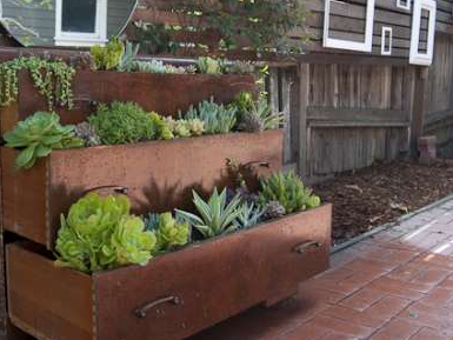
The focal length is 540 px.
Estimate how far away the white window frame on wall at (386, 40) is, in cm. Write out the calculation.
Opposite edges: (387, 26), (386, 55)
True size: about 34.5 cm
Size in pixels = sqrt((387 - 386)^2 + (55 - 26)^2) = 29 px
Distance from the camera = focal length * true size / size in pixels = 540 * 34.5 / 29 = 642.4 cm
